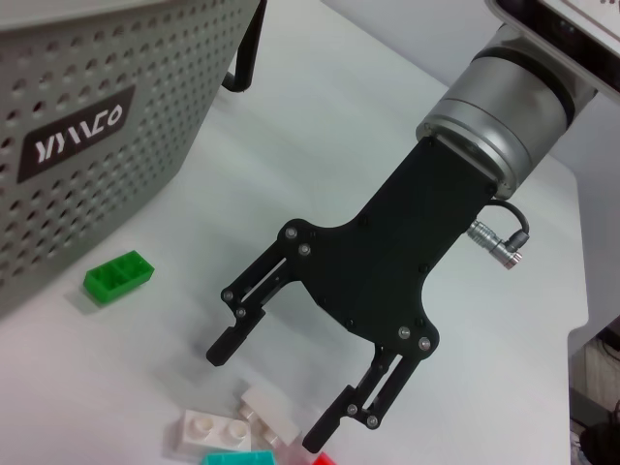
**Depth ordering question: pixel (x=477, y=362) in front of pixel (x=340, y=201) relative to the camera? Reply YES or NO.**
YES

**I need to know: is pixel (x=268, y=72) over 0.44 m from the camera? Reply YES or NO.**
YES

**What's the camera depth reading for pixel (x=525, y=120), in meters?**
0.250 m

